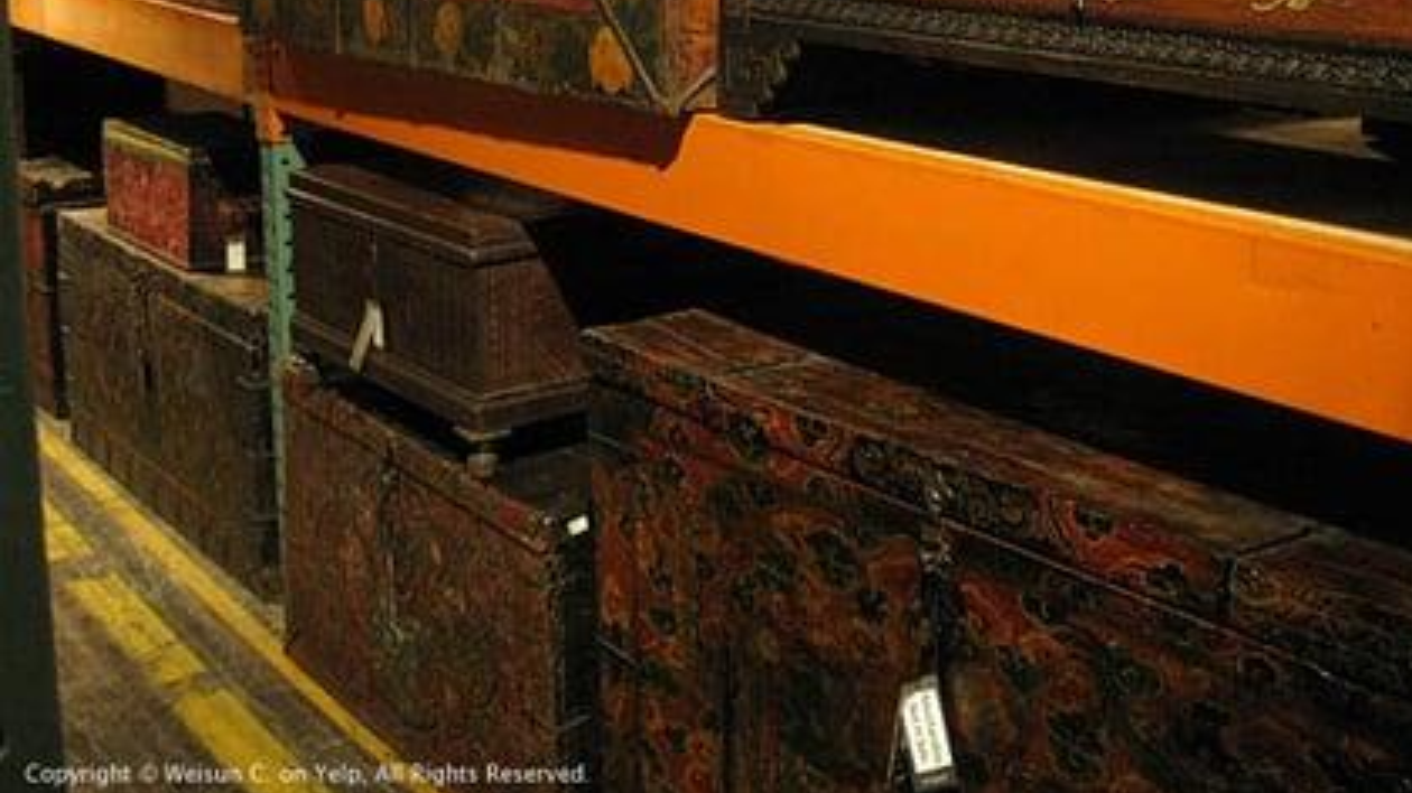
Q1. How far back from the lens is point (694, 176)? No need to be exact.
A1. Point (694, 176) sits 9 ft from the camera.

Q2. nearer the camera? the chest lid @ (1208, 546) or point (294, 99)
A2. Comparing the chest lid @ (1208, 546) with point (294, 99), the nearer to the camera is the chest lid @ (1208, 546).

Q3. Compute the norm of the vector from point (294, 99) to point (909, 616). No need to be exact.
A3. A string stretched from point (294, 99) to point (909, 616) would measure 5 ft.

